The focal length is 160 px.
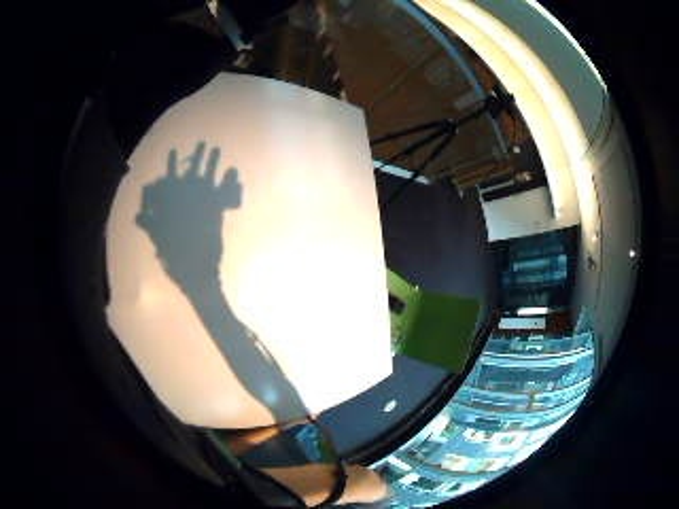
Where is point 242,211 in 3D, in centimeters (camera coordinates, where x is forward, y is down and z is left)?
(23.3, -5.6, 16.7)

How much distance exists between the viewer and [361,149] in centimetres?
39.8

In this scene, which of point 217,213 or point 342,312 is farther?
point 342,312

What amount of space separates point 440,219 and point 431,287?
1010 millimetres

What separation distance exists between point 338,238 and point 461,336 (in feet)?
2.629

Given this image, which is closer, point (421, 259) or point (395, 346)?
point (395, 346)

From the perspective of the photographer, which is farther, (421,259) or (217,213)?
(421,259)

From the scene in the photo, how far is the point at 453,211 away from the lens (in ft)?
7.978

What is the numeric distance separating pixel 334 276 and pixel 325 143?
0.304 metres

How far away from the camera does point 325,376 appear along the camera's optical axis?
0.269 meters

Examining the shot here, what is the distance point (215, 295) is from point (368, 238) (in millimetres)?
323

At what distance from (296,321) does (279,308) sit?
0.126 feet

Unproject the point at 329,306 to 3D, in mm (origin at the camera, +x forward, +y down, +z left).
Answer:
(294, 118, 28)

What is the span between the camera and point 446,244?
2.145 meters

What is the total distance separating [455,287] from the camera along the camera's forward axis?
2.196 m

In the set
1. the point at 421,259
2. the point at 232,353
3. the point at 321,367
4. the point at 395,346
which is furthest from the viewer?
the point at 421,259

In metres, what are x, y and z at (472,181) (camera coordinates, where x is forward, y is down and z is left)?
(2.394, -1.215, -2.425)

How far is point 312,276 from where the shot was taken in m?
0.285

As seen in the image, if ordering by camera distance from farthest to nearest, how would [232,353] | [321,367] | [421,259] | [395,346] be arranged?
[421,259]
[395,346]
[321,367]
[232,353]

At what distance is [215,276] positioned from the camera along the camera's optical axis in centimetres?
19.8

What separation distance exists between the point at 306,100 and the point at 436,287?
2236 mm

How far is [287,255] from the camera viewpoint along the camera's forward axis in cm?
26.6

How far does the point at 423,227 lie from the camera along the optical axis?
1858mm
